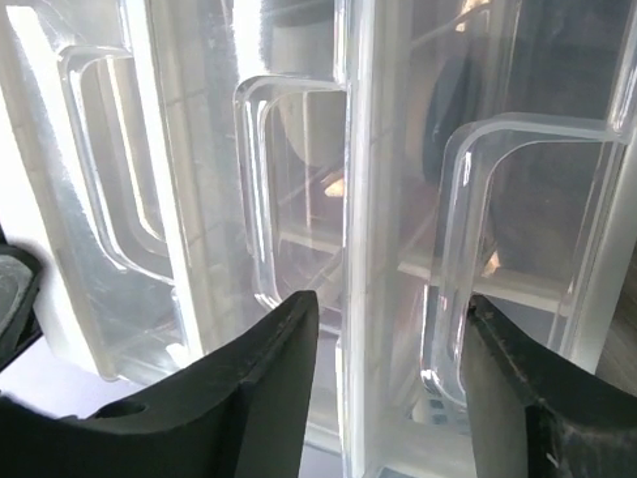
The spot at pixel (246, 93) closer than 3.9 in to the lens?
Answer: No.
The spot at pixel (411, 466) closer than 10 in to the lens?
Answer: Yes.
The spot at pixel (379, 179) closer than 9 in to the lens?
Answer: Yes.
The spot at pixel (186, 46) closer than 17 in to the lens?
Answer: Yes.
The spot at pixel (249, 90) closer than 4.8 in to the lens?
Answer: No.
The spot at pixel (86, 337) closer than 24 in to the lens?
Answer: Yes.
